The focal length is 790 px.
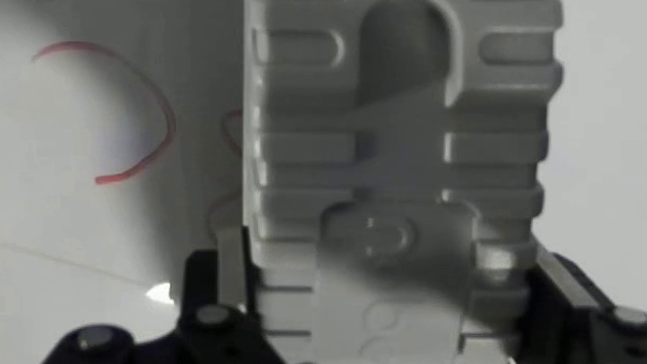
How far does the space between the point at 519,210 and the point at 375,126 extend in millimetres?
31

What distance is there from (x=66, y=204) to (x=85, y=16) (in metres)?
0.052

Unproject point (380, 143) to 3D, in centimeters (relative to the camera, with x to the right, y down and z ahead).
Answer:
(1.0, -0.7, 14.2)

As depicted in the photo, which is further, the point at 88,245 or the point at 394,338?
the point at 88,245

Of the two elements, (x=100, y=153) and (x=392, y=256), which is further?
(x=100, y=153)

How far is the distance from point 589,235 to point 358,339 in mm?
135

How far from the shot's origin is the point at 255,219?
145 millimetres

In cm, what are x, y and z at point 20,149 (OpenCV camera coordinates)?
(-8.2, -0.9, 20.6)

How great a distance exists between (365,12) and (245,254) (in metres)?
0.051

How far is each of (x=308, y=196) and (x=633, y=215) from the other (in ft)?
0.523

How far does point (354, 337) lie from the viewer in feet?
0.493

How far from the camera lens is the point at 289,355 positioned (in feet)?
0.491

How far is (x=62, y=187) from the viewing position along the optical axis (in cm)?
21.1

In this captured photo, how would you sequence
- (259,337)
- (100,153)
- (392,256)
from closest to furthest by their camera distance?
(259,337) → (392,256) → (100,153)

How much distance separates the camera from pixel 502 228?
0.148 metres

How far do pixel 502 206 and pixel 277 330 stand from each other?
0.047 meters

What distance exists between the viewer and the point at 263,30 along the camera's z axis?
13.3cm

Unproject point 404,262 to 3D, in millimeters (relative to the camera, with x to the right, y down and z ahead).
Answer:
(15, 15, 148)

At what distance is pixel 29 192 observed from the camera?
20.9cm

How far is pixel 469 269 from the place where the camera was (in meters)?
0.150

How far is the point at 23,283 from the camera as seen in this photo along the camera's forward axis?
0.213m

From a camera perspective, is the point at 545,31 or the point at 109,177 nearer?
the point at 545,31

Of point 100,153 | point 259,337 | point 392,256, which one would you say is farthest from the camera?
point 100,153
